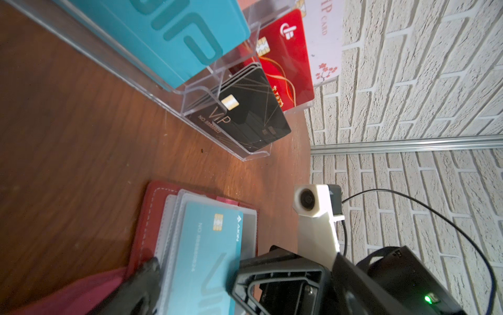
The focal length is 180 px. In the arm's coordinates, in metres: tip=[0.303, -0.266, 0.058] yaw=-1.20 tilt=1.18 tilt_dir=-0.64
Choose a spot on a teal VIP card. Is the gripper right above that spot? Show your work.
Teal VIP card: pixel (207, 266)
Where the gripper would land: (191, 252)
Offset right in the picture ≈ 0.011 m
Offset up in the picture ≈ -0.012 m
Picture right, in the arm's axes = (cos(yaw), sin(yaw)) = (cos(-1.20), sin(-1.20)) = (0.362, -0.932)
Picture up, in the arm's axes = (-sin(yaw), cos(yaw)) = (0.932, 0.362)
Move = offset right * picture right + offset up * picture up = 0.011 * (0.362, -0.932) + (-0.012) * (0.932, 0.362) = (-0.007, -0.015) m
Goal = tip + move = (0.303, -0.266) + (-0.007, -0.015) = (0.296, -0.281) m
Length of the move = sqrt((-0.007)^2 + (-0.015)^2) = 0.017 m
Lined up (within 0.02 m)? 0.017 < 0.02, so yes
